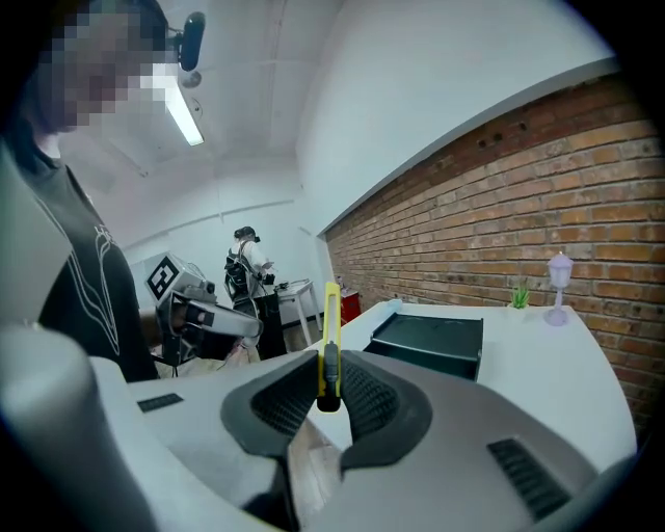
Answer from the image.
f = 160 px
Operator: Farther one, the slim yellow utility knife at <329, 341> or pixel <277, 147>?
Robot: Pixel <277, 147>.
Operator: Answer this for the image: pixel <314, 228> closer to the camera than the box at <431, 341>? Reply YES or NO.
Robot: NO.
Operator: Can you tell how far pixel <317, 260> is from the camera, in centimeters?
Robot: About 257.0 cm.
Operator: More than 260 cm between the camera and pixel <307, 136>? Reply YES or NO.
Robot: NO.
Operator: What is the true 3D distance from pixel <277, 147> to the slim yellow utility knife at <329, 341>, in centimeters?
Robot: About 310.8 cm.
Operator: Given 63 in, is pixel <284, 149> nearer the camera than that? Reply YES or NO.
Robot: NO.
